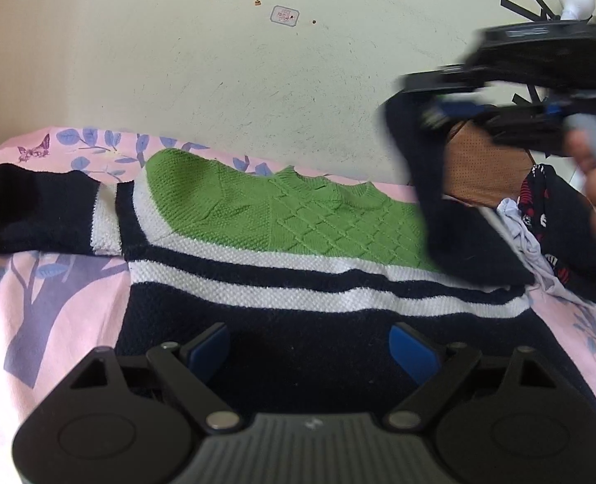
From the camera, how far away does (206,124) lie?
15.74 inches

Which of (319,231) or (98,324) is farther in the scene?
(319,231)

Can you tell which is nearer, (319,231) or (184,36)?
(319,231)

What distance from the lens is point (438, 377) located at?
0.073m

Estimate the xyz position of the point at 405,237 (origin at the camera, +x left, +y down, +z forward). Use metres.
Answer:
(-0.119, -0.006, 0.326)

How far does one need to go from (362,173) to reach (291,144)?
12.7 centimetres

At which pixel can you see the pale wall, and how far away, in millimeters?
(264,76), 375 millimeters

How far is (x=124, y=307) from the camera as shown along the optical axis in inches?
6.41

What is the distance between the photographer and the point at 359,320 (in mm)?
195

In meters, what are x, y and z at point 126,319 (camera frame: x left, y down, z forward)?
(0.098, 0.043, 0.151)

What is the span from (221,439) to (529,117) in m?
0.244

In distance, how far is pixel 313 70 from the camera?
1.243 feet

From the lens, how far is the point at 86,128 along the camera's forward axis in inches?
14.03

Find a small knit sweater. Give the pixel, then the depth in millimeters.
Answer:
(289, 220), 286 millimeters

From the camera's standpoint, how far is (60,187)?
0.222 metres

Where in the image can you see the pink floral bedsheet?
[50,303]

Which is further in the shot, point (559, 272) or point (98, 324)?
point (559, 272)

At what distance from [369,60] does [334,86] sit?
2.60 inches

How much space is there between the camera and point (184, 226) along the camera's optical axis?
0.229m

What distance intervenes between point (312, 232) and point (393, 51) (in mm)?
312
